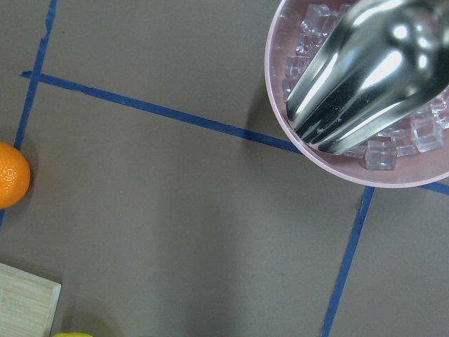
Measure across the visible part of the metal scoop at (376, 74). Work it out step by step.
Real span ≈ 9.5 cm
Opposite edges: (340, 21), (406, 116)
Span in pixels = √((406 - 340)² + (116 - 21)²) = 116 px
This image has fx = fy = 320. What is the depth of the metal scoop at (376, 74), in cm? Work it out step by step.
Depth = focal length · real span / span in pixels = 320 · 9.5 / 116 = 26.2 cm
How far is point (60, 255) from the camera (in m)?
0.39
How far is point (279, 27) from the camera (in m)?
0.27
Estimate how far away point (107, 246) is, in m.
0.38
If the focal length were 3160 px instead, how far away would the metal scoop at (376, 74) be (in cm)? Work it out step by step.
Depth = focal length · real span / span in pixels = 3160 · 9.5 / 116 = 258.8 cm
